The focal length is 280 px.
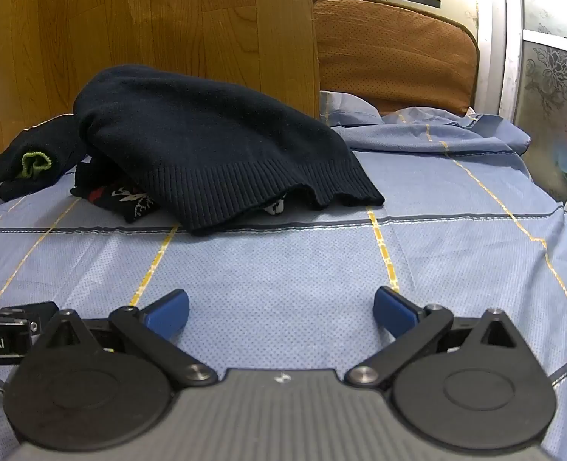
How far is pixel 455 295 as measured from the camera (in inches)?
5.44

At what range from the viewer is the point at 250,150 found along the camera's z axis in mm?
211

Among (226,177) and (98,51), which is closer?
(226,177)

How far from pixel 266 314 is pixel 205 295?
0.038 m

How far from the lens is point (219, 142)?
209 mm

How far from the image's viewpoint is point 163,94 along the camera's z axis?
0.203m

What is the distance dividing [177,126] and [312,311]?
0.172 meters

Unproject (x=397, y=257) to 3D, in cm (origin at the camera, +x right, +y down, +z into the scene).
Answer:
(7.3, 1.7, 16.9)

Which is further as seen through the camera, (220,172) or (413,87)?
(413,87)

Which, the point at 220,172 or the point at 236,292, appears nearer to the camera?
the point at 236,292

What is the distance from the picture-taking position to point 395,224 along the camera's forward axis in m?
0.198

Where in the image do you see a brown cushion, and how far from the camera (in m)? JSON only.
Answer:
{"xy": [393, 53], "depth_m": 0.435}

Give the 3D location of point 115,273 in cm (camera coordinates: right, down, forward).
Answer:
(-11.5, 2.9, 16.5)

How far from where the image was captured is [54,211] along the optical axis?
0.244 meters

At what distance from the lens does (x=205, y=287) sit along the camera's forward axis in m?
0.156

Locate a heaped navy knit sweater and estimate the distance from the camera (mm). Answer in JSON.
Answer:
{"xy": [210, 145], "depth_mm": 207}

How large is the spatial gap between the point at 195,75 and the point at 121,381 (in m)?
0.539

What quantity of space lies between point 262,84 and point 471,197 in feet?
1.318

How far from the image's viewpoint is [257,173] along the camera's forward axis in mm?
199
